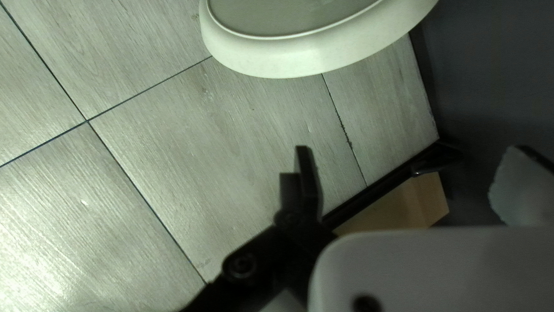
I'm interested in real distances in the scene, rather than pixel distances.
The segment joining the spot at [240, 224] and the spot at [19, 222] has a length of 285 millimeters.
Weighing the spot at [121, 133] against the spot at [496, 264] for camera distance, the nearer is the spot at [496, 264].
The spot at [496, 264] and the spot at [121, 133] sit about 422 millimeters from each other.
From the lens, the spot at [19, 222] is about 395 millimeters away.
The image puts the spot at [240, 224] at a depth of 499 millimeters.
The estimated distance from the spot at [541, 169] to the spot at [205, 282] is 475 millimeters.
